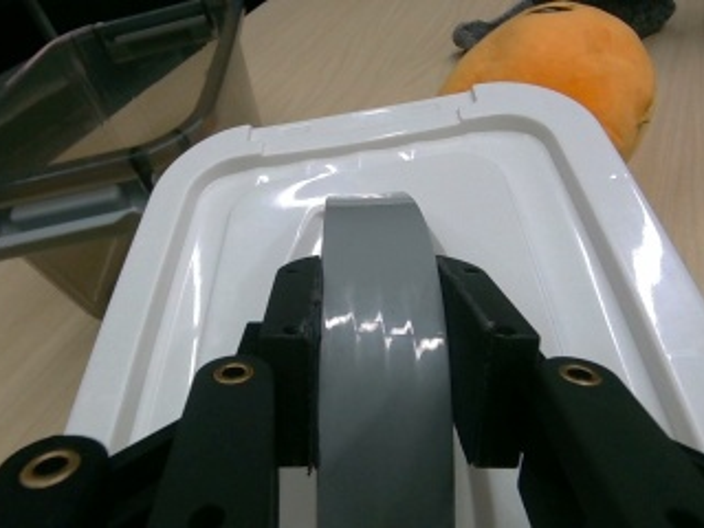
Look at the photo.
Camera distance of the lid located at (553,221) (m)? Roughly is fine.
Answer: 0.15 m.
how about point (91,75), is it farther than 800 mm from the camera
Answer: No.
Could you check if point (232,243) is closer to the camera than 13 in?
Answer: Yes.
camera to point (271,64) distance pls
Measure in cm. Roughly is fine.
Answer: 58 cm.
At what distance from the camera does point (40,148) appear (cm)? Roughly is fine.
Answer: 32 cm.
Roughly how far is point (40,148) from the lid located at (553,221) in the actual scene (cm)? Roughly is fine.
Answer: 33 cm.
